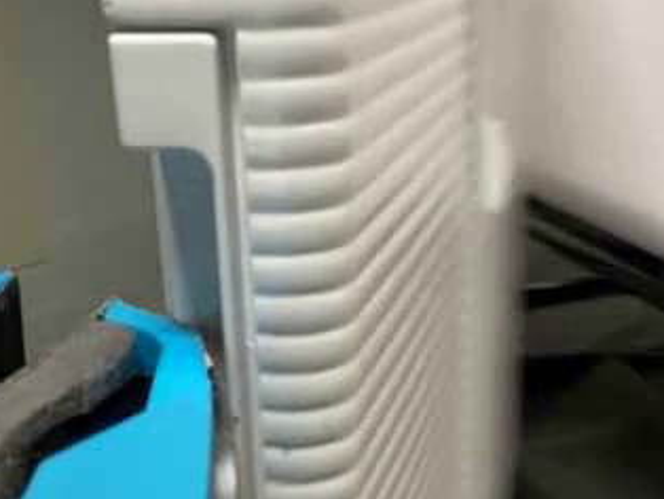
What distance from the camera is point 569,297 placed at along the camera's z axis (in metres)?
0.658

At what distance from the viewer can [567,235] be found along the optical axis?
19.18 inches

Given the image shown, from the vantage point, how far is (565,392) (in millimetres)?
582

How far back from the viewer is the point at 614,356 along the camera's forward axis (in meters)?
0.626

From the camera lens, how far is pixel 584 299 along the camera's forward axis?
0.664m

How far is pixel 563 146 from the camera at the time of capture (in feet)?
1.496

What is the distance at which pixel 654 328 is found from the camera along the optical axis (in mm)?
663

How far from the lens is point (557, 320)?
66.9 centimetres
